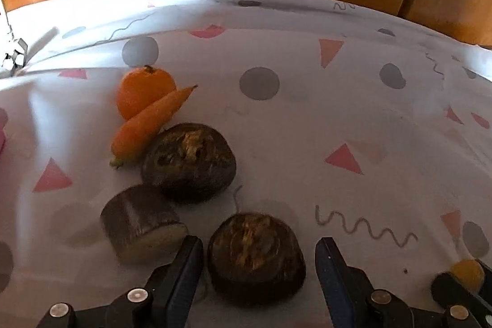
> Without touching the camera, which way should the carrot be moved sideways so that it's centred horizontally in the frame?
1. right 2. left
1
> Which way, left or right, should the dark round root be dragged across the image to reach the orange located at <144, 88>?
1. right 2. left
2
> Does the dark round root measure under 8 centimeters across?
1. No 2. Yes
2
> In this photo, which way must the orange located at <144, 88> travel vertically to reach the dark round root: up or down?
1. down 2. up
1
> Does the carrot need to move down or up in the image so that it reaches the dark round root?
1. up 2. down
2
